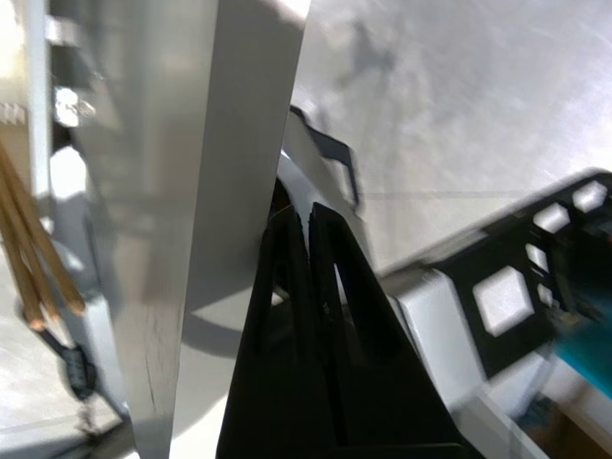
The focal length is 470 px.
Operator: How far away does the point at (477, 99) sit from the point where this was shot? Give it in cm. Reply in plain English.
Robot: The depth is 119.0 cm.
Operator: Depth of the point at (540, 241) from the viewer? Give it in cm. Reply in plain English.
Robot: 44.2 cm, roughly.
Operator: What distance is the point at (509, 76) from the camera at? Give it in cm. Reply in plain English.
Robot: 119.7 cm from the camera.
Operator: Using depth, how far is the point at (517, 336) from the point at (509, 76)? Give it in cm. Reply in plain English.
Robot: Roughly 92.0 cm in a straight line.
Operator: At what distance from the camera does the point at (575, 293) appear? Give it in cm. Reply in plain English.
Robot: Roughly 44.0 cm.
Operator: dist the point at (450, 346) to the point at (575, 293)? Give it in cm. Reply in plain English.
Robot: Estimated: 12.2 cm.
